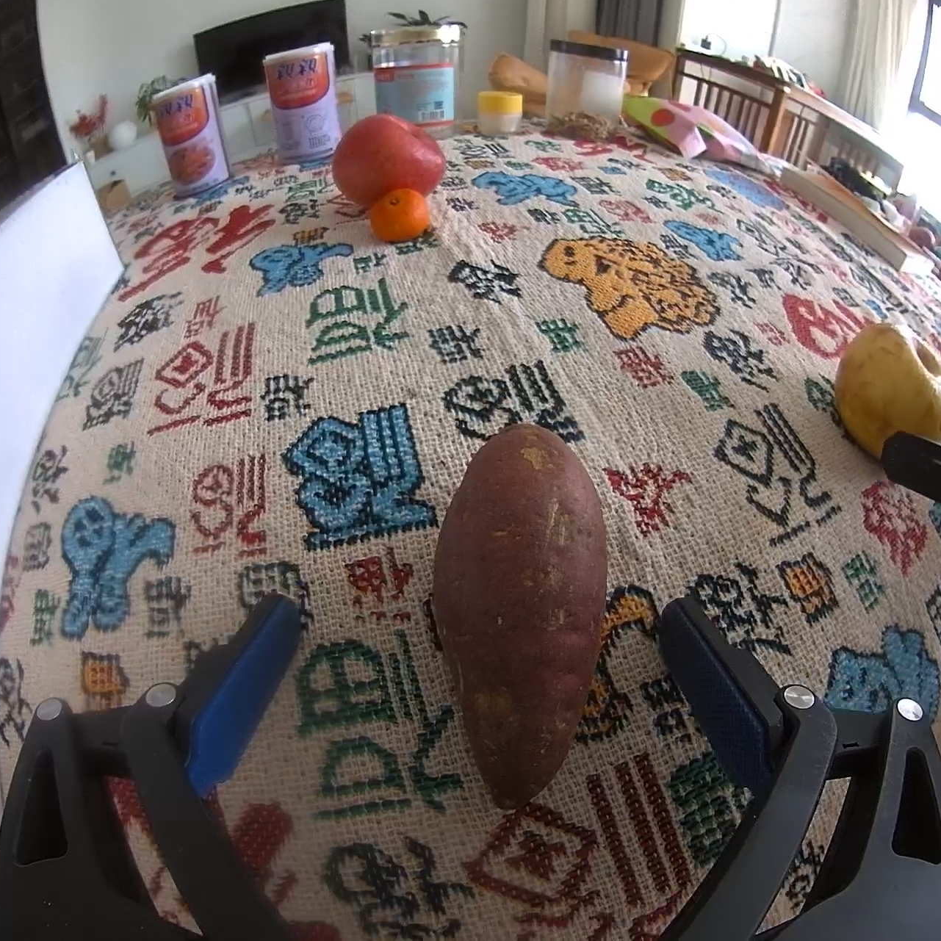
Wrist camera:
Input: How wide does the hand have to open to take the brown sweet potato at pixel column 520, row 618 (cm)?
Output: approximately 3.6 cm
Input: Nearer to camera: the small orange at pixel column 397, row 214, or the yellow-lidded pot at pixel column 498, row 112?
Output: the small orange
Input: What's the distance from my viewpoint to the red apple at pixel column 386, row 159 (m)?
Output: approximately 0.204 m
